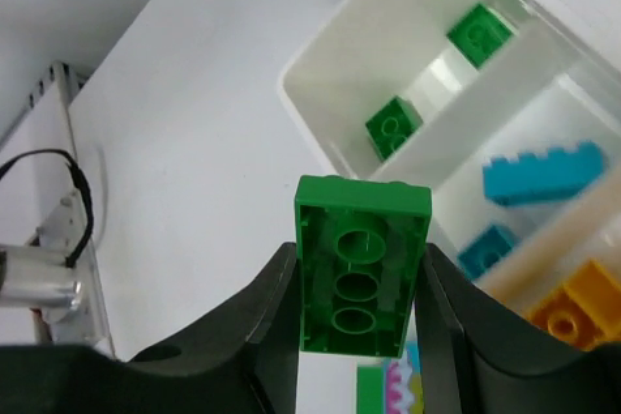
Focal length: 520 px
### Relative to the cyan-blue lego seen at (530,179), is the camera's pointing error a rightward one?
no

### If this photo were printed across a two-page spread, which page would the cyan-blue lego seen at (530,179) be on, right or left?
right

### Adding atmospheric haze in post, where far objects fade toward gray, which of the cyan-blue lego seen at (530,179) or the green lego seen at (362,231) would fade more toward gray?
the cyan-blue lego

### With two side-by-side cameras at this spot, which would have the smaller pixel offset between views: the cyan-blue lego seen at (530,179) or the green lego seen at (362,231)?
the cyan-blue lego

